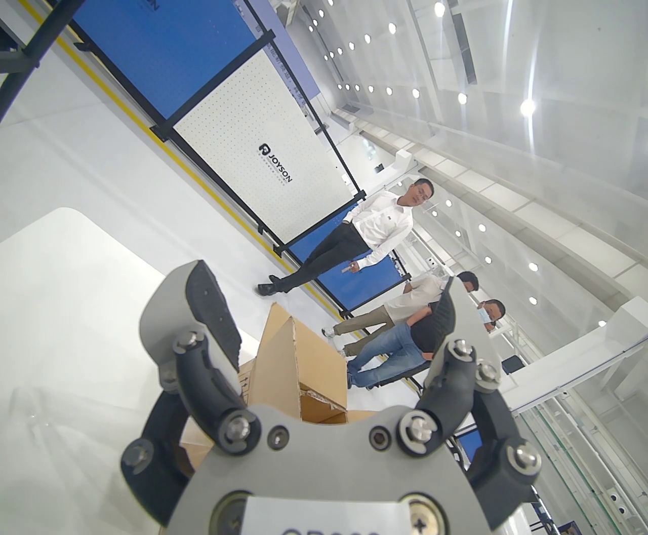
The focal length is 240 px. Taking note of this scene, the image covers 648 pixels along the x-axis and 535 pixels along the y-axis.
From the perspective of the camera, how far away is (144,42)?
1684 millimetres

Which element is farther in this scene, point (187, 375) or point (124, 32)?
point (124, 32)

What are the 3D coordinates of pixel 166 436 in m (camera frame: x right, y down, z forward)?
(-0.048, 0.050, 0.068)

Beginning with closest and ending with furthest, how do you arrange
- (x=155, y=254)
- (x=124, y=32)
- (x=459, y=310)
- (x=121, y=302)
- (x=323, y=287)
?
(x=459, y=310) → (x=121, y=302) → (x=155, y=254) → (x=124, y=32) → (x=323, y=287)

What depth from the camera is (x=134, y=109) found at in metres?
1.898

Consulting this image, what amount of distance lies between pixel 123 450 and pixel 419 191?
231.8 centimetres

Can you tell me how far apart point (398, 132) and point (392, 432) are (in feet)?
24.252

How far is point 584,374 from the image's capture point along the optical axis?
4.032 metres

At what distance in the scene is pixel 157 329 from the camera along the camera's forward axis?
76 millimetres

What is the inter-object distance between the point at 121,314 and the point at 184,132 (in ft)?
7.512

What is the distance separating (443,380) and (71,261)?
55.5 cm

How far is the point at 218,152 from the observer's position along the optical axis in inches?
86.16

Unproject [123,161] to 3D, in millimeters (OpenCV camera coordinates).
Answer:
(-1321, -679, 1477)

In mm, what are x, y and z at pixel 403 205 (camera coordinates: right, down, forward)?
(678, -565, 2210)

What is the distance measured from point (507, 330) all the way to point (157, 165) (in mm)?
7213

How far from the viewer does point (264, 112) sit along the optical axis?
2.050 metres

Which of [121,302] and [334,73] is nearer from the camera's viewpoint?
[121,302]

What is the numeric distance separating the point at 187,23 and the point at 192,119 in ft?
2.190

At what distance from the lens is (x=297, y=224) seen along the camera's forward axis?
2.739 meters

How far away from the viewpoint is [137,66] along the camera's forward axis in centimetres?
176.3

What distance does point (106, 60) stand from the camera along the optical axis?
1.705 metres

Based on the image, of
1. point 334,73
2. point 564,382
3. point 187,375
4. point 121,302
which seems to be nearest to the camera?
point 187,375
